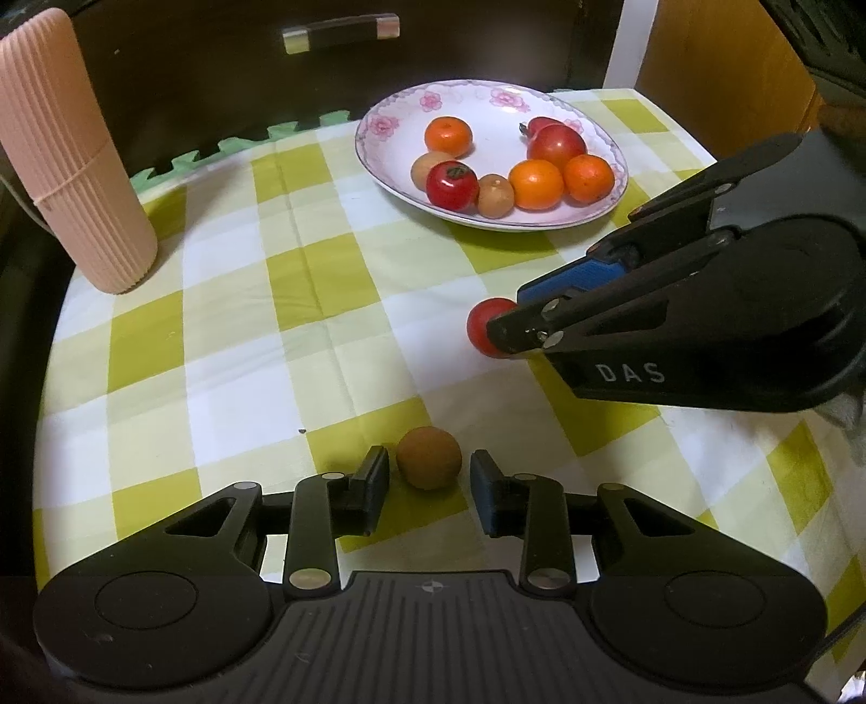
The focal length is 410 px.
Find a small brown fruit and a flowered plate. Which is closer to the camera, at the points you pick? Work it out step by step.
Small brown fruit: at (428, 453), depth ≈ 14.8 cm
Flowered plate: at (389, 138), depth ≈ 25.3 cm
Comparison: 14.8 < 25.3
Closer to the camera: small brown fruit
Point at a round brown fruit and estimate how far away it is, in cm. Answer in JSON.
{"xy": [494, 189], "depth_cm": 21.4}
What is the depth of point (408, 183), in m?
0.236
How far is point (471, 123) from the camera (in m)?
0.279
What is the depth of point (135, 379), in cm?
17.8
